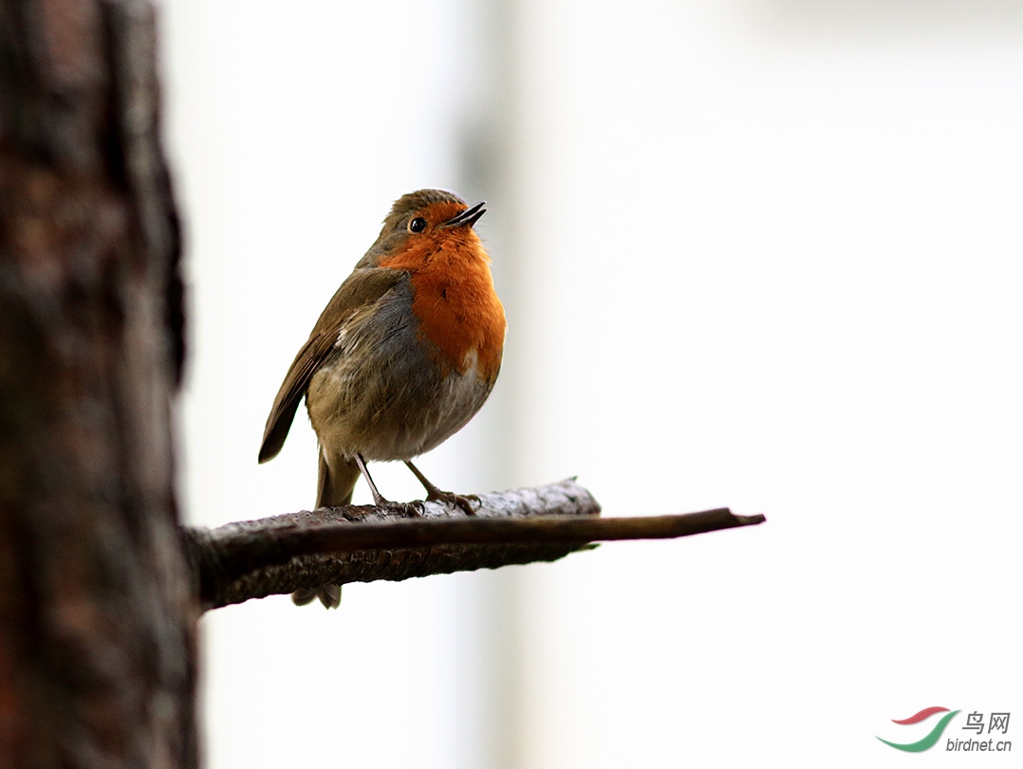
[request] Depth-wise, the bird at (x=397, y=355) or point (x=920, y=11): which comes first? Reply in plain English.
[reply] Looking at the bird at (x=397, y=355) and point (x=920, y=11), what sits nearer the lens is the bird at (x=397, y=355).
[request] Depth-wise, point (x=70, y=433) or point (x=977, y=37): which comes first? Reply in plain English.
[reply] Looking at point (x=70, y=433) and point (x=977, y=37), what sits nearer the lens is point (x=70, y=433).
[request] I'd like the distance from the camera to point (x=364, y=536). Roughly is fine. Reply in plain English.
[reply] The depth at point (x=364, y=536) is 273 mm.
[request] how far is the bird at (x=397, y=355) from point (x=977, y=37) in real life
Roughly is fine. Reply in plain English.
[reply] distance from point (x=977, y=37) to the bird at (x=397, y=355) is roughly 325 mm
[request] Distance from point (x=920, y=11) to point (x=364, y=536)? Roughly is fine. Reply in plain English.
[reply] Point (x=920, y=11) lies at a distance from point (x=364, y=536) of about 459 mm.
